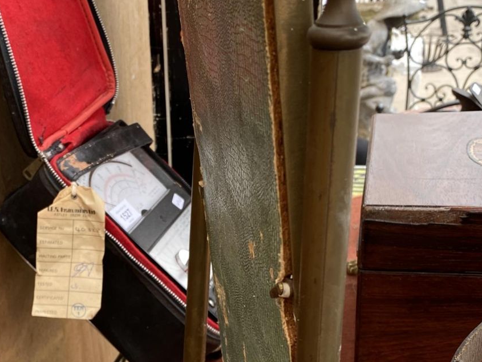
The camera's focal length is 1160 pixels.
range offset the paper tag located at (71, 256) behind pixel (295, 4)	31.2 cm
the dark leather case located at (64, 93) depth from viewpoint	73.8 cm
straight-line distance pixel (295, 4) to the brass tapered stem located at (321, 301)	10.3 cm
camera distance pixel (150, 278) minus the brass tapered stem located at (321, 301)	30.0 cm
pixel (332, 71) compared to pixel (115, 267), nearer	Pixel (332, 71)
